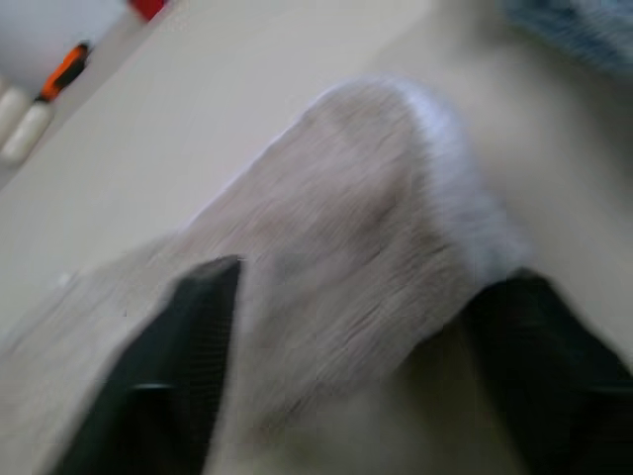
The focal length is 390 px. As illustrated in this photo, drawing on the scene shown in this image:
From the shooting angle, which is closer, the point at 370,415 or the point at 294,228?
the point at 370,415

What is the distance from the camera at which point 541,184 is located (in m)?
0.091

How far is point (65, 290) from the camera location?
0.685 feet

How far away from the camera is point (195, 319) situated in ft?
0.232

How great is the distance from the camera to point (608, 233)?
0.265 ft

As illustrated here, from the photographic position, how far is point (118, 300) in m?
0.171

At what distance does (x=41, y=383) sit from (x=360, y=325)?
6.87 inches

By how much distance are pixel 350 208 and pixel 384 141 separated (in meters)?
0.023

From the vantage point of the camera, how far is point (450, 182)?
8.8cm

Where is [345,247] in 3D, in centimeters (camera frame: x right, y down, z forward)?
(0.9, 0.3, 10.4)

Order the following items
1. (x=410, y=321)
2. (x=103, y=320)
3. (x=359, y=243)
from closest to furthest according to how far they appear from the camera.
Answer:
1. (x=410, y=321)
2. (x=359, y=243)
3. (x=103, y=320)

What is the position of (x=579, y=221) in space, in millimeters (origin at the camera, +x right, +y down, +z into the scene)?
(58, -4, 84)

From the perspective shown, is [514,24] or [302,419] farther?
[514,24]

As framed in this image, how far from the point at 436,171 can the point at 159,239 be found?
0.436ft

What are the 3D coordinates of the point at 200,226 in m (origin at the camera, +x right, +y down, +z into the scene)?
(-0.044, -0.005, 0.156)

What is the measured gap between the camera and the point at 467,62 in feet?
0.405

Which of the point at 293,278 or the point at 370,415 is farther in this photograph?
the point at 293,278

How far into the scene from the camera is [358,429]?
0.083 metres

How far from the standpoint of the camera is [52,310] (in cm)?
20.7

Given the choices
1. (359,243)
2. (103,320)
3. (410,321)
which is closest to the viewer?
(410,321)

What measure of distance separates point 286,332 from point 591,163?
0.083m

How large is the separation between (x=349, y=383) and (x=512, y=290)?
37 mm

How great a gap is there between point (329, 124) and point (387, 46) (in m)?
0.043
